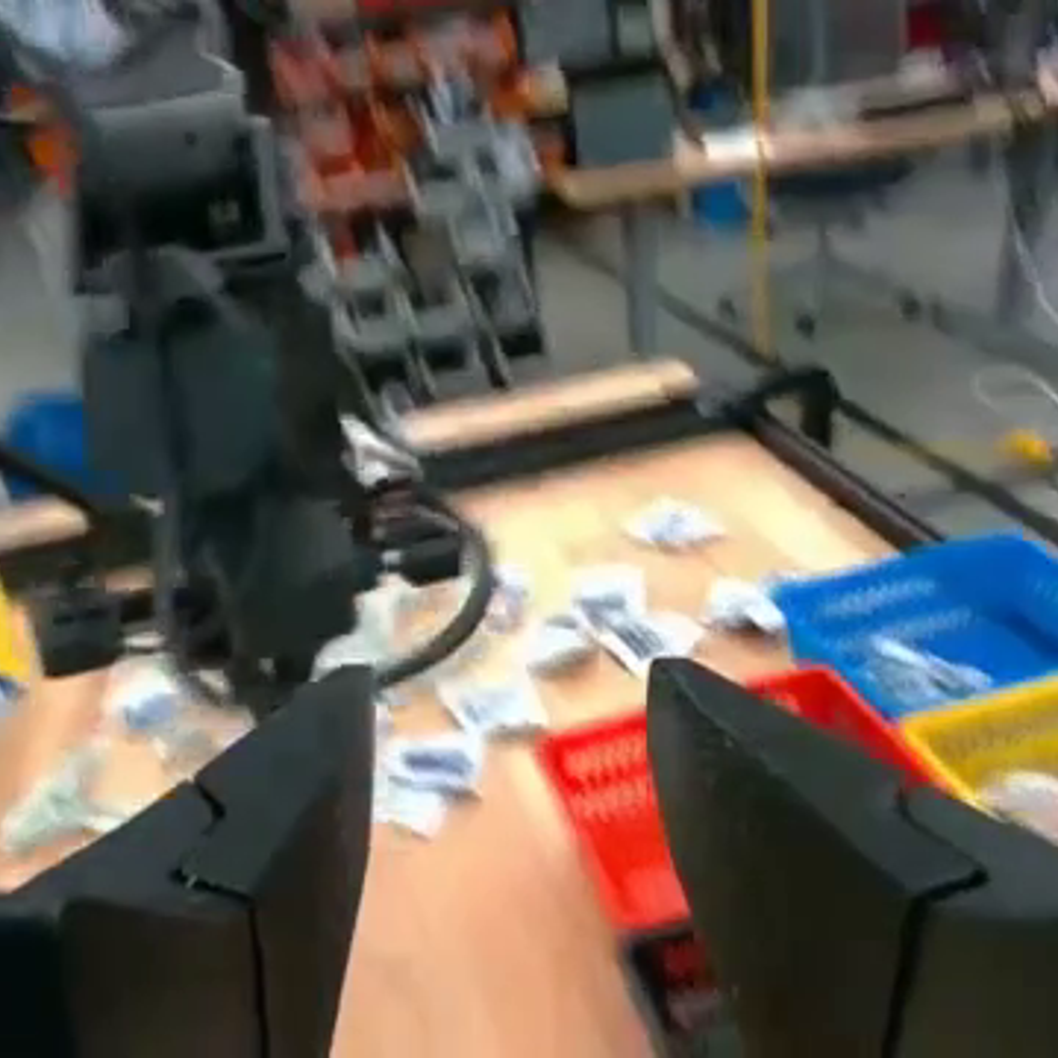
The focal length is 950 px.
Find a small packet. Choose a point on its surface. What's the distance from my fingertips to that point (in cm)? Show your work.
Where the fingertips would meet: at (507, 697), depth: about 10.9 cm
Small packet: at (668, 527), depth: about 69.7 cm
Ahead = object depth - fingertip depth = 69.7 - 10.9 = 58.8 cm
Right of the fingertips: about 17.6 cm
Down from the fingertips: about -2.4 cm
Straight-line distance = sqrt(ahead^2 + right^2 + down^2) = sqrt(58.8^2 + 17.6^2 + (-2.4)^2) = 61.4 cm
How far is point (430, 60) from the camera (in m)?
2.112
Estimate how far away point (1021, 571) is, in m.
0.525
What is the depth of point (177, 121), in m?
0.337
